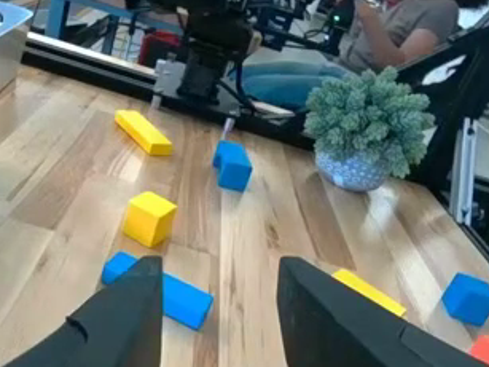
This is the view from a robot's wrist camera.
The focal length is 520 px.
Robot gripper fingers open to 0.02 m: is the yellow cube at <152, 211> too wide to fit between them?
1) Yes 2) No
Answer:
1
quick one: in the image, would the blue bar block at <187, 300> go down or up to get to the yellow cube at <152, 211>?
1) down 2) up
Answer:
2
